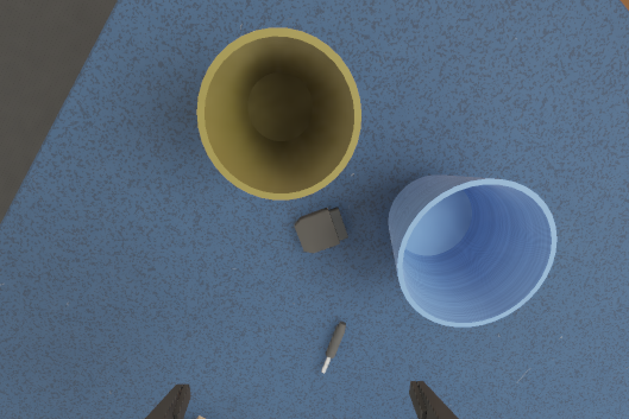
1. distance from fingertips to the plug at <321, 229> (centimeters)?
roughly 15.3 centimetres
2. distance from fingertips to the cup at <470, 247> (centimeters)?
roughly 19.3 centimetres
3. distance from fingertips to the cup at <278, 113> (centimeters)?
roughly 18.0 centimetres
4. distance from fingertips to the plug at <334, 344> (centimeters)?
roughly 17.7 centimetres
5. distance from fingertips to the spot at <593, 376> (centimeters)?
roughly 34.5 centimetres
